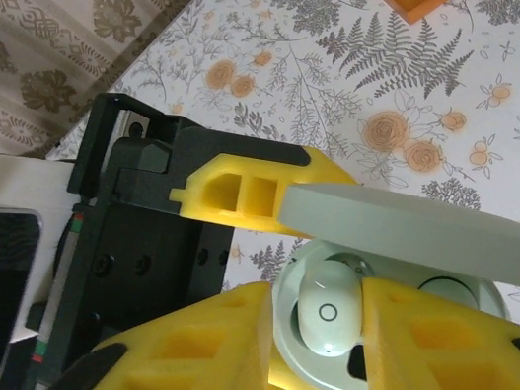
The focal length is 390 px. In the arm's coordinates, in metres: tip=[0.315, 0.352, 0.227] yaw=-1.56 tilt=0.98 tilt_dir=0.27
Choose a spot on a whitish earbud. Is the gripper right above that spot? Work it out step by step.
Whitish earbud: at (329, 312)
Going straight down, the gripper lands at: (316, 299)
Offset right in the picture ≈ 0.005 m
Offset up in the picture ≈ -0.004 m
Picture right, in the arm's axes = (cos(yaw), sin(yaw)) = (cos(-1.56), sin(-1.56)) = (0.011, -1.000)
Picture up, in the arm's axes = (-sin(yaw), cos(yaw)) = (1.000, 0.011)
Move = offset right × picture right + offset up × picture up = 0.005 × (0.011, -1.000) + (-0.004) × (1.000, 0.011) = (-0.004, -0.005) m
Goal = tip + move = (0.315, 0.352) + (-0.004, -0.005) = (0.311, 0.347) m
Length of the move = √((-0.004)² + (-0.005)²) = 0.006 m
Lined up (within 0.02 m)? 0.006 < 0.02, so yes
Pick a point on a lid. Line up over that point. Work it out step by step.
Lid: at (426, 232)
Going straight down, the gripper lands at: (316, 299)
Offset right in the picture ≈ 0.030 m
Offset up in the picture ≈ 0.005 m
Picture right, in the arm's axes = (cos(yaw), sin(yaw)) = (cos(-1.56), sin(-1.56)) = (0.011, -1.000)
Picture up, in the arm's axes = (-sin(yaw), cos(yaw)) = (1.000, 0.011)
Move = offset right × picture right + offset up × picture up = 0.030 × (0.011, -1.000) + 0.005 × (1.000, 0.011) = (0.005, -0.030) m
Goal = tip + move = (0.315, 0.352) + (0.005, -0.030) = (0.320, 0.322) m
Length of the move = √(0.005² + (-0.030)²) = 0.030 m
Lined up to begin with (within 0.02 m)? 0.030 ≥ 0.02, so no
